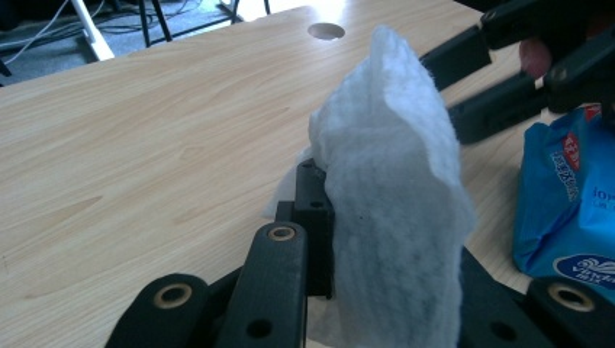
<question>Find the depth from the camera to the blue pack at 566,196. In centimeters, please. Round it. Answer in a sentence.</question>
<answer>The depth is 18 cm.</answer>
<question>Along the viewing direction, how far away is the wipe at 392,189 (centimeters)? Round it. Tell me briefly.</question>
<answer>Depth: 6 cm.</answer>
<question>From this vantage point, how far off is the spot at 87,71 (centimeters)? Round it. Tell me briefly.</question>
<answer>Roughly 34 cm.</answer>
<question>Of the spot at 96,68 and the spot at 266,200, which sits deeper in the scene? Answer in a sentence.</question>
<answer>That would be the spot at 96,68.</answer>
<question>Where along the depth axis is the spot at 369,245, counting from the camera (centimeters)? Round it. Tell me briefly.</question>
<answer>7 cm, roughly.</answer>
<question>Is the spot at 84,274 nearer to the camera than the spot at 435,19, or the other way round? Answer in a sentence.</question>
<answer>That's the spot at 84,274.</answer>
